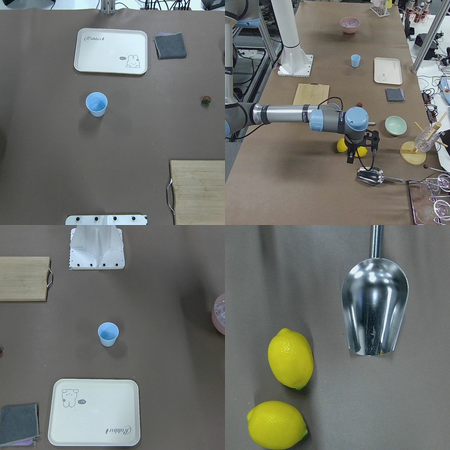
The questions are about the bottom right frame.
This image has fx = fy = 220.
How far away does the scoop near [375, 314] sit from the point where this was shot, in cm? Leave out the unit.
32.9
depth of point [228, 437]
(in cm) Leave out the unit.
36.2
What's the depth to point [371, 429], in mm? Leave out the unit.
358
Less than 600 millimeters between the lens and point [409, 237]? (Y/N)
Y.
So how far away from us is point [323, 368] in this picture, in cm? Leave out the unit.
35.8
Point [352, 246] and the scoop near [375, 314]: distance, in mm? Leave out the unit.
121
